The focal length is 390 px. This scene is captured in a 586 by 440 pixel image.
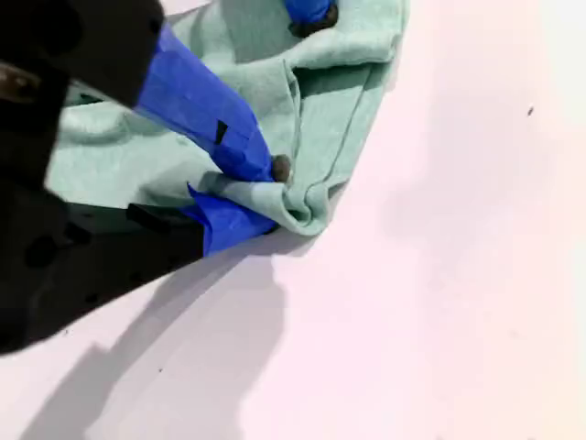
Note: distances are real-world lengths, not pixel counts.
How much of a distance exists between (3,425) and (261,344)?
3.72 inches

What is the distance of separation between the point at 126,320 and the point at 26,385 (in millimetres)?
41

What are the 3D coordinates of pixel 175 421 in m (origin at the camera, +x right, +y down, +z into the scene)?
(-0.043, 0.071, 0.125)

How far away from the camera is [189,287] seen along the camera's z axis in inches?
6.14

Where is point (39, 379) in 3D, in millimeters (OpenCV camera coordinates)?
(-99, 67, 147)

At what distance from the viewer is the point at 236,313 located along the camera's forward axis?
143mm

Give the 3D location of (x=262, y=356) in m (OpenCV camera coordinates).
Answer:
(-0.017, 0.052, 0.131)

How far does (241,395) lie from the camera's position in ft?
0.410

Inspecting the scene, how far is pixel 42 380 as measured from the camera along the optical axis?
14.6 centimetres

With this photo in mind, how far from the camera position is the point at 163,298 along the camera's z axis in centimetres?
15.6

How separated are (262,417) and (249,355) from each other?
2.1 centimetres

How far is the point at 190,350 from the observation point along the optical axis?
139 mm

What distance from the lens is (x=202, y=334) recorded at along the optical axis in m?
0.142

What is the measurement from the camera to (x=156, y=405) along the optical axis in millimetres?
130

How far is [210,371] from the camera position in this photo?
132 millimetres
